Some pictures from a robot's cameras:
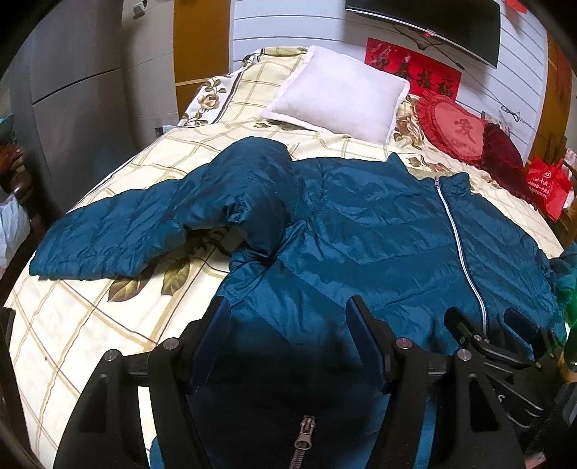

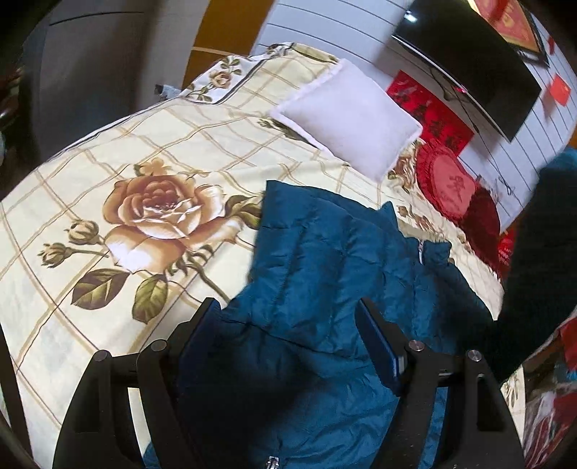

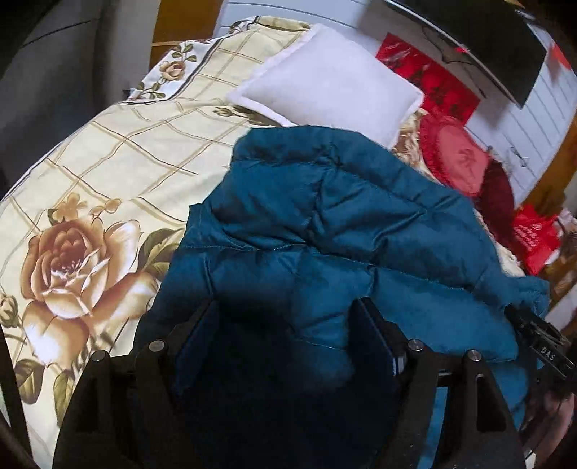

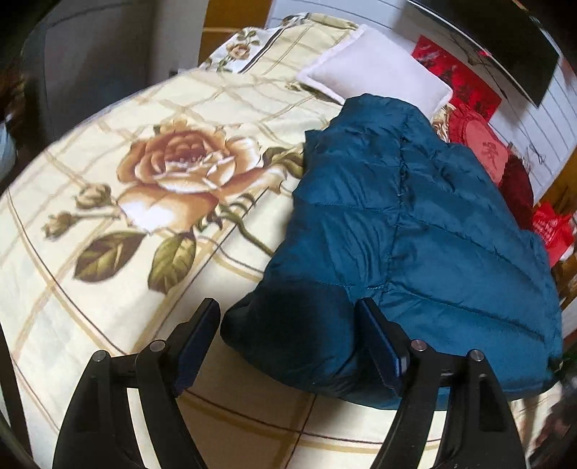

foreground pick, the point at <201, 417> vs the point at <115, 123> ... The point at <201, 417>.
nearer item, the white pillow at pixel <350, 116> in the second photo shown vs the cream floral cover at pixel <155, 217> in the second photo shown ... The cream floral cover.
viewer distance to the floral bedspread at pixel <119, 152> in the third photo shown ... 226 mm.
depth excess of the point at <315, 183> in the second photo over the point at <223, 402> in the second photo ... 298 mm.
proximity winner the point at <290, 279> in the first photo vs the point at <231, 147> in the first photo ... The point at <290, 279> in the first photo.
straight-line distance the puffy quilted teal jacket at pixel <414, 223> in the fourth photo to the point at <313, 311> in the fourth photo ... 101 mm.
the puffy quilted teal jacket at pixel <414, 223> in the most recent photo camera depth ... 143 mm.
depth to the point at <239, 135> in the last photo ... 249 mm.
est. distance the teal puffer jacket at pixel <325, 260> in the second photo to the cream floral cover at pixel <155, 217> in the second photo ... 206 mm.
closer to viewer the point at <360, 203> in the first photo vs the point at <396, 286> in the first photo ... The point at <396, 286> in the first photo.
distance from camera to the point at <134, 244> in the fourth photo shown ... 141 mm.
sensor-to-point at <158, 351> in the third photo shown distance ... 63 mm.
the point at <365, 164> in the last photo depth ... 171 mm.
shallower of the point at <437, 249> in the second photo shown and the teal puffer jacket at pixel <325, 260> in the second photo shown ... The teal puffer jacket at pixel <325, 260> in the second photo shown.
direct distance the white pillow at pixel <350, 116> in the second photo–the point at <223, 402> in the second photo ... 681 mm.
